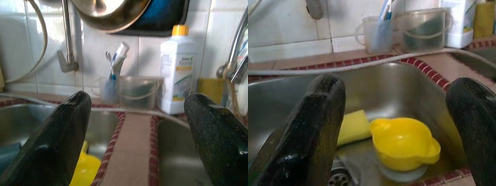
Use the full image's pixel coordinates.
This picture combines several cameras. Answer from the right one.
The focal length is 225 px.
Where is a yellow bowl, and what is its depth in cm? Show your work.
Location: (404, 142)
Edge pixels: (404, 117), (407, 171)
Size in the image = √((407 - 404)² + (171 - 117)²) = 54 px
Real size ≈ 10.3 cm
Depth = focal length · real size / size in the image = 225 · 10.3 / 54 = 42.9 cm
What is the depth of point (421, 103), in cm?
46.1
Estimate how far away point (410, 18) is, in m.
0.469
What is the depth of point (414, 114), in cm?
48.9
